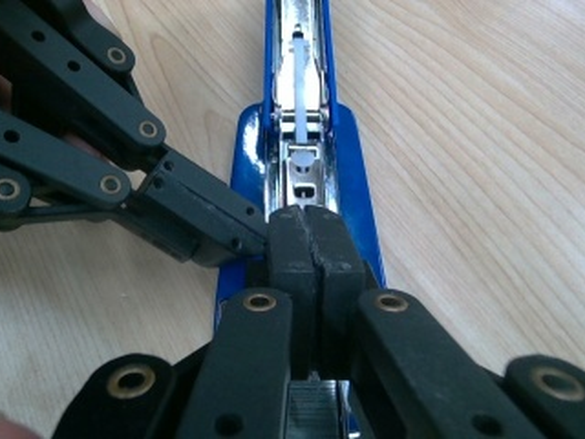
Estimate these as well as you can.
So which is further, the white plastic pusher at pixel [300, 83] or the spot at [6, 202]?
The white plastic pusher at pixel [300, 83].
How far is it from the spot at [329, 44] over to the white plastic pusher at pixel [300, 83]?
21 millimetres.
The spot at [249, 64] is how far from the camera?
189 millimetres.
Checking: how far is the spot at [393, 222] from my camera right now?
155 millimetres.
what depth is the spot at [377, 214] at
156 millimetres.
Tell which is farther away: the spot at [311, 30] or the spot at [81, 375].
The spot at [311, 30].
